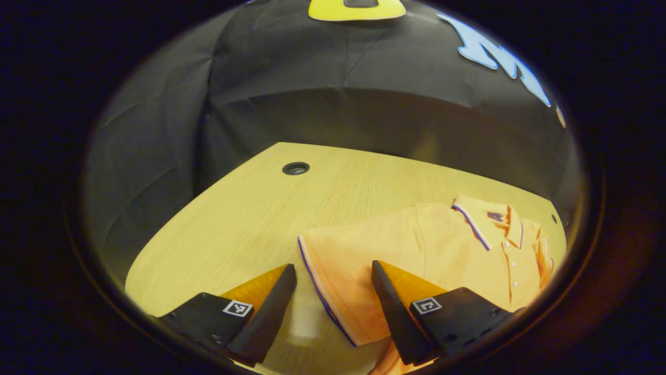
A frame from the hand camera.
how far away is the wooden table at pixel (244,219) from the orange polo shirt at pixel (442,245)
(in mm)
261 millimetres
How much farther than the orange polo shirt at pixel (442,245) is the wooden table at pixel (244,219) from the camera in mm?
57 millimetres
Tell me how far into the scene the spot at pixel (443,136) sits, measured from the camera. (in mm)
316 millimetres
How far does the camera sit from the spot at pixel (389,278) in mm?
108 millimetres
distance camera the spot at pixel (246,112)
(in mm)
457 millimetres
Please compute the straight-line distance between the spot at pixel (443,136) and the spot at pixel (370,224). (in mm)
316 millimetres
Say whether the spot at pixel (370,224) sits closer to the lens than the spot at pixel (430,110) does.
yes
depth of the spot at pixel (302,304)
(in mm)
118 millimetres
